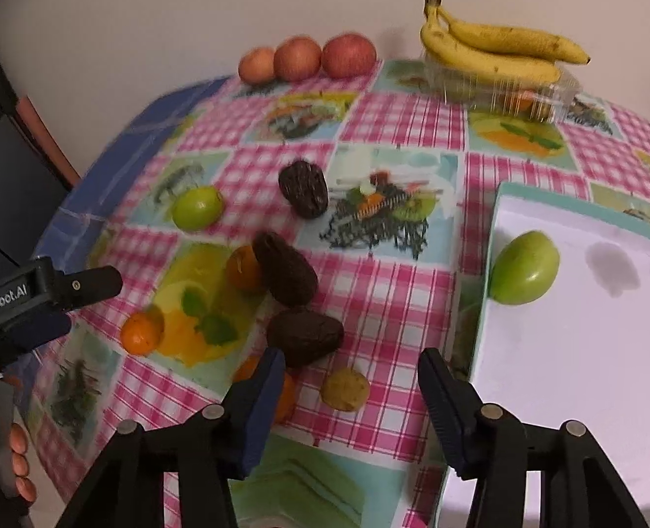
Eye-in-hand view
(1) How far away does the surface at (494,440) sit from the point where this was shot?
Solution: 2.3 inches
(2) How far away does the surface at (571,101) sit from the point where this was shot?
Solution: 8.1 inches
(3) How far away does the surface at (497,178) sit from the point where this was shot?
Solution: 8.4 inches
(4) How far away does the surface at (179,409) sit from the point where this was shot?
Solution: 7.0 inches
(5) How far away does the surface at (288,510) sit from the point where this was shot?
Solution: 5.1 inches
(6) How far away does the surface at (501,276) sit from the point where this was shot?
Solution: 5.8 inches
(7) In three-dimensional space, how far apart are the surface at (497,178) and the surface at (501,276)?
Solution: 4.4 inches
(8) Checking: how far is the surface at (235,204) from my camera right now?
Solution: 10.6 inches
